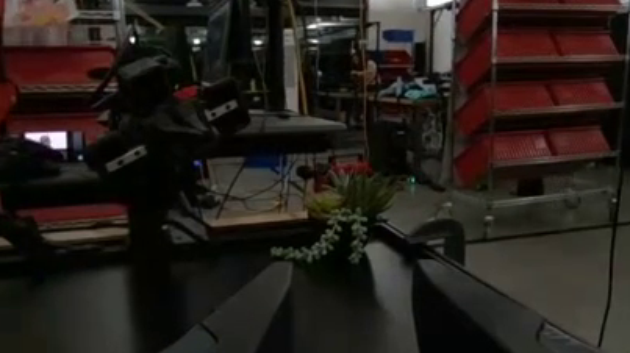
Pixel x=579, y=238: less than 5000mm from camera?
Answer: yes
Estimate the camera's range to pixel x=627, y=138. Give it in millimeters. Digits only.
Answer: 3641
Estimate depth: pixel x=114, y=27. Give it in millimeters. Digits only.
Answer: 2442
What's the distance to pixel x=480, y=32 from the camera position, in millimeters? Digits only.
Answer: 3284
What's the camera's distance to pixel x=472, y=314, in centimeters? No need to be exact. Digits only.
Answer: 8
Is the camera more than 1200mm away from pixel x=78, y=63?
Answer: yes
